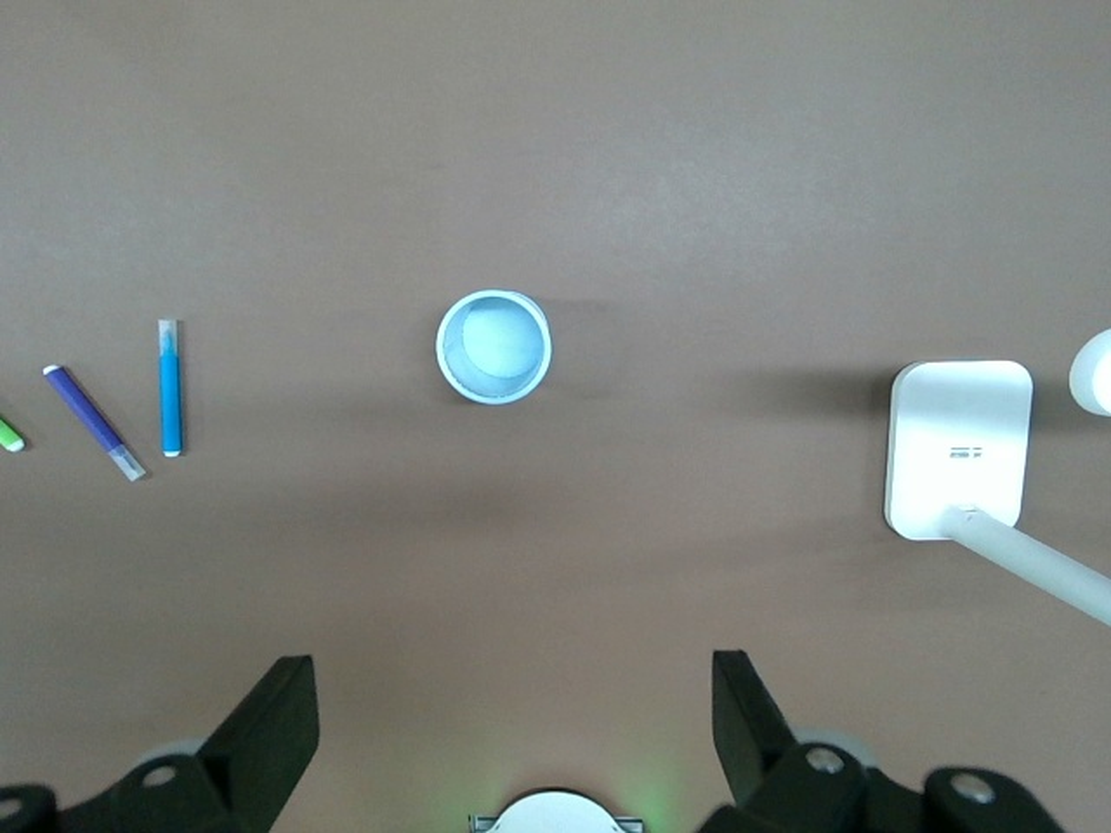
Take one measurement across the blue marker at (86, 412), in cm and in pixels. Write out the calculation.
Real size ≈ 13.2 cm
Edges: (49, 366), (139, 477)
Size in the image = √((139 - 49)² + (477 - 366)²) = 143 px
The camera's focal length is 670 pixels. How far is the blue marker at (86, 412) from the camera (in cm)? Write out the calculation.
Depth = focal length · real size / size in the image = 670 · 13.2 / 143 = 61.8 cm
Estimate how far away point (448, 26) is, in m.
0.574
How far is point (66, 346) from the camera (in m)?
0.641
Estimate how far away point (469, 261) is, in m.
0.612
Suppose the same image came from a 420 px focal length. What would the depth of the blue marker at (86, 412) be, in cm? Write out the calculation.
Depth = focal length · real size / size in the image = 420 · 13.2 / 143 = 38.8 cm
